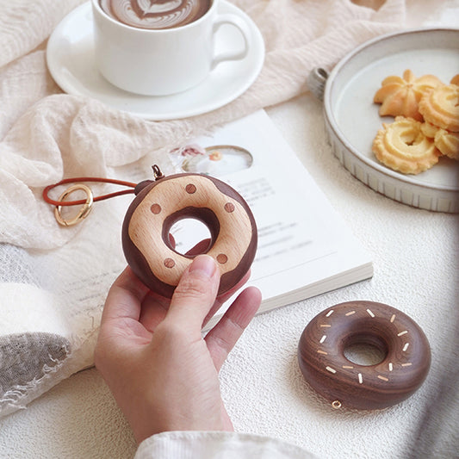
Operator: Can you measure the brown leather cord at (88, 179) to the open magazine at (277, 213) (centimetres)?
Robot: About 12.9 cm
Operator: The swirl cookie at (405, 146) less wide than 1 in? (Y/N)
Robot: N
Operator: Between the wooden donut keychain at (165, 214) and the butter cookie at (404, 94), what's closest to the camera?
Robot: The wooden donut keychain
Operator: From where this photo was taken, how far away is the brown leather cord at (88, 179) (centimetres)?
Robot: About 66.1 cm
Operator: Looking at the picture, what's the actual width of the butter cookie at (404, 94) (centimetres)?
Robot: About 4.7 cm
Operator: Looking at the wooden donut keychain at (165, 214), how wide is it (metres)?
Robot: About 0.069 m
